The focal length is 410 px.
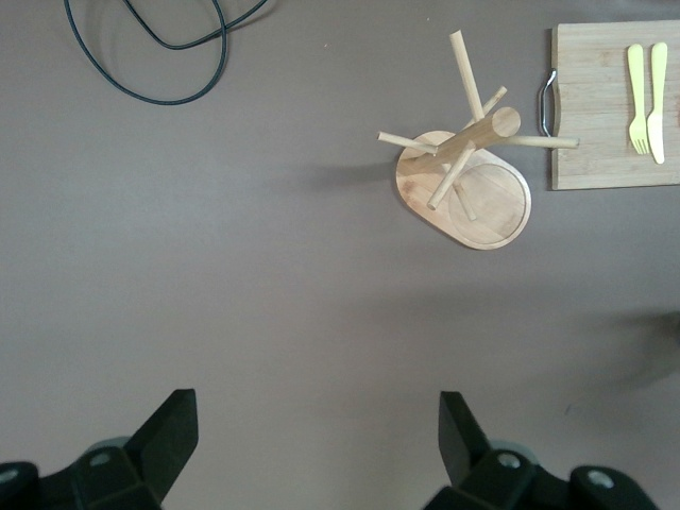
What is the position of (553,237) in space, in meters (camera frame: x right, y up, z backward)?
(0.328, 0.035, -0.641)

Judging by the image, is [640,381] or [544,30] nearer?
[544,30]

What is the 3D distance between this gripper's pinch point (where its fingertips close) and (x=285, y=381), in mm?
500

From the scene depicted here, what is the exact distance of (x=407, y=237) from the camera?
24.77 inches

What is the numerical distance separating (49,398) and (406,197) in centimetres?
62.2

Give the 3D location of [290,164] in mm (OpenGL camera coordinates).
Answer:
(-78, 141, -609)

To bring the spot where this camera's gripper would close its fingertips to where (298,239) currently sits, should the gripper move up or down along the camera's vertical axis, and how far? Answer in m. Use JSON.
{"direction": "up", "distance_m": 0.092}

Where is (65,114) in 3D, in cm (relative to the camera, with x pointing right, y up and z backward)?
(-39.8, 20.8, -58.4)

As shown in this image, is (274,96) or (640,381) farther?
(640,381)

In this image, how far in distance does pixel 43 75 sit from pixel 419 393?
726mm

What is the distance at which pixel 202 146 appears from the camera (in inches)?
23.60

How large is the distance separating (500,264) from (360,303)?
8.95 inches

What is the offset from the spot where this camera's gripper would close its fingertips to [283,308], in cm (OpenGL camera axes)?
(-8.2, -1.3, -46.5)

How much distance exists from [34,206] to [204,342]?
0.315 m

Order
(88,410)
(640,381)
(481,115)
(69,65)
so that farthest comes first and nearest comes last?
1. (640,381)
2. (88,410)
3. (69,65)
4. (481,115)

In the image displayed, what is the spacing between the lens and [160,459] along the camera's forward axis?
0.122 meters

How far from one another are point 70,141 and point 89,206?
0.313ft

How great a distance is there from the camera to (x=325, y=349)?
639mm

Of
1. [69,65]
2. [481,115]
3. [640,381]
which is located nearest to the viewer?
[481,115]

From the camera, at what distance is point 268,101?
598 millimetres

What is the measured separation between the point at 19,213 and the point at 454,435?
0.697 meters

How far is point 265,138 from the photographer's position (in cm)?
60.3

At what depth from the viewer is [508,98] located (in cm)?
61.6

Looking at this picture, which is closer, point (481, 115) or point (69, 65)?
point (481, 115)

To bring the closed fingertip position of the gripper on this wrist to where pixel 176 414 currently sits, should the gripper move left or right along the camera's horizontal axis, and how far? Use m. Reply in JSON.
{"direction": "left", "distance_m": 0.044}

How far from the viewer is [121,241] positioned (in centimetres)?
60.6

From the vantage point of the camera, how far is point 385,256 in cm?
63.0
